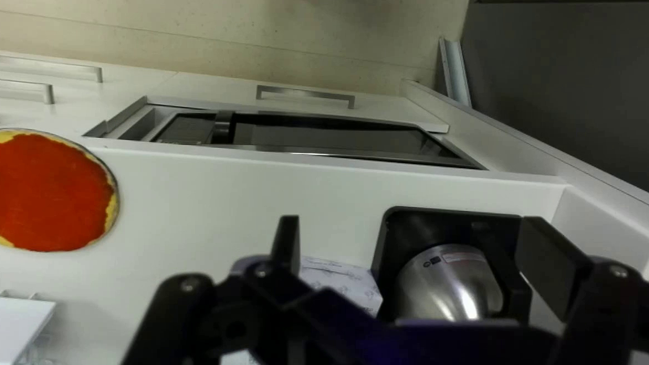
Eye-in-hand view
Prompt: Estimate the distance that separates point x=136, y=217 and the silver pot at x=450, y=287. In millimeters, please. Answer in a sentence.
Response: The straight-line distance between point x=136, y=217 and the silver pot at x=450, y=287 is 401 millimeters.

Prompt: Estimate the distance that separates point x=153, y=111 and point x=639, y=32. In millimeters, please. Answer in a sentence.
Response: The straight-line distance between point x=153, y=111 and point x=639, y=32 is 927 millimeters.

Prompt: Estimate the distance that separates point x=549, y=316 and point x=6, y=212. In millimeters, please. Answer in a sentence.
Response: The straight-line distance between point x=549, y=316 and point x=6, y=212 is 719 millimeters.

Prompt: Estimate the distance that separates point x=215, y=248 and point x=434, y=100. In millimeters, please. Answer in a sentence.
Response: The straight-line distance between point x=215, y=248 and point x=434, y=100 is 778 millimeters.

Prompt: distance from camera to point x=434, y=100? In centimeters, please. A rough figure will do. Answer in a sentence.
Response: Point x=434, y=100 is at a depth of 110 centimeters.

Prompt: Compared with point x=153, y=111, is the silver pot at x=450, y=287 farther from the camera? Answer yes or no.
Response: No

